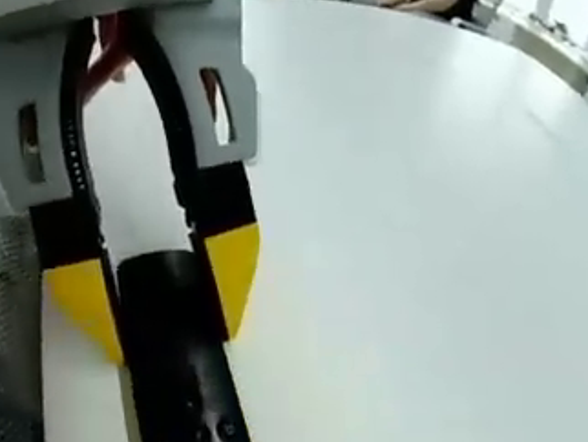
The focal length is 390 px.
Operator: More than 0.36 m between the camera and pixel [437, 44]? Answer yes or no.
Robot: Yes.
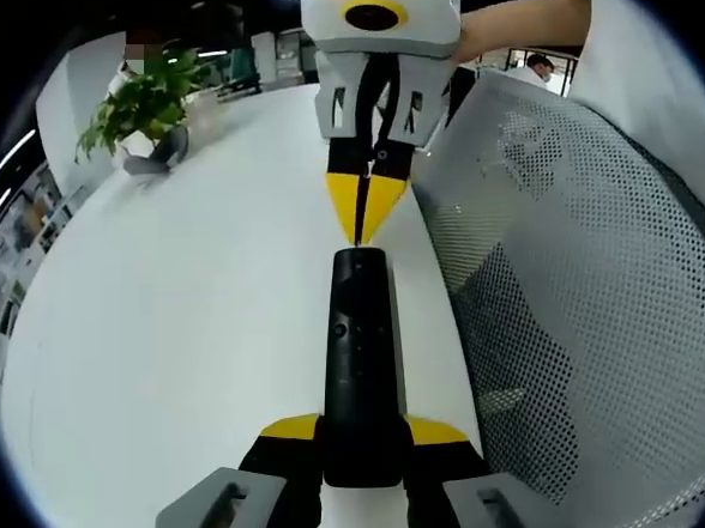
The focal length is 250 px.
Operator: More than 0.1 m between the camera and pixel [439, 150]? Answer yes or no.
Robot: Yes.
